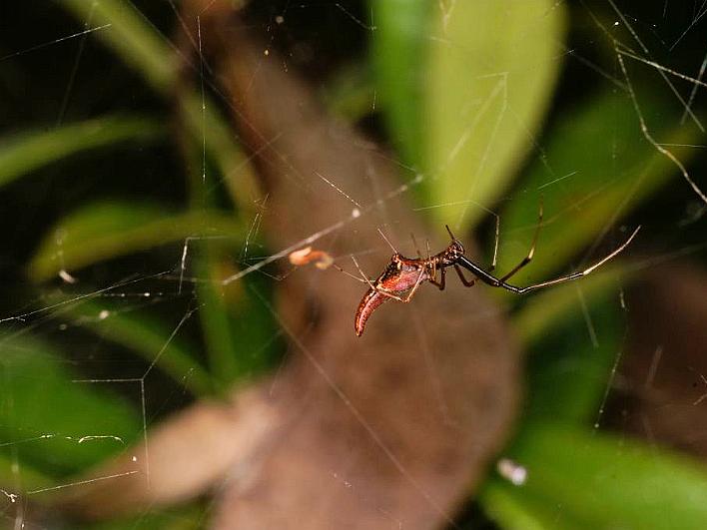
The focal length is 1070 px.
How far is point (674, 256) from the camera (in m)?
0.070
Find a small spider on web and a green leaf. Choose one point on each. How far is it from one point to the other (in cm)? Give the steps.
Small spider on web: pixel (438, 263), depth ~ 6.0 cm
Green leaf: pixel (120, 234), depth ~ 6.2 cm
Difference in the image plane ~ 1.9 cm
Depth difference = 6.2 - 6.0 = 0.2 cm
Distance = sqrt(difference in the image plane**2 + depth difference**2) = sqrt(1.9**2 + 0.2**2) = 1.9 cm
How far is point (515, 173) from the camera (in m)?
0.066
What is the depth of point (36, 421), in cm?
5.8
